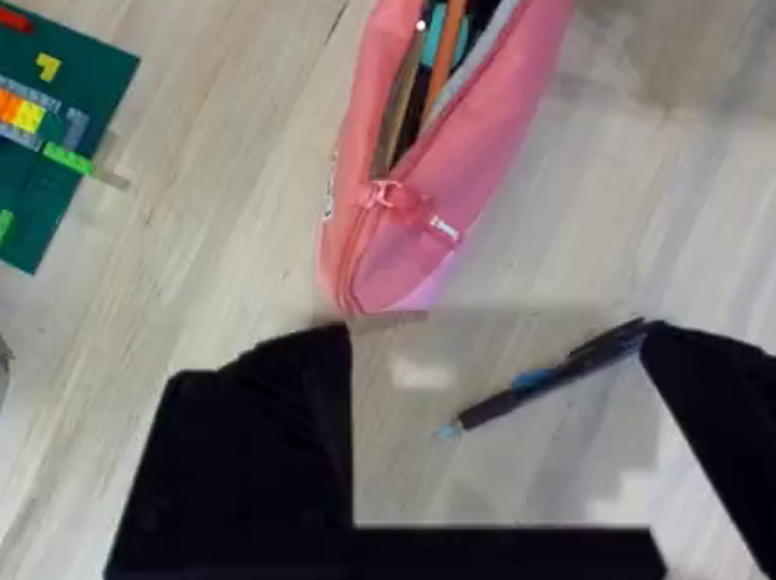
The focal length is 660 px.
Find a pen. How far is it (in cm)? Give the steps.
Pixel: (615, 344)
Edge pixels: (437, 433), (654, 325)
Size in the image = √((654 - 437)² + (433 - 325)²) = 242 px
Physical size ≈ 13.8 cm
Distance = focal length · physical size / size in the image = 660 · 13.8 / 242 = 37.6 cm
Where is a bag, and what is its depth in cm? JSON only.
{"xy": [402, 214], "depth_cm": 32.9}
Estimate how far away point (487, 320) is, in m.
0.39
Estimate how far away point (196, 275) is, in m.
0.42
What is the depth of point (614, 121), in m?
0.40
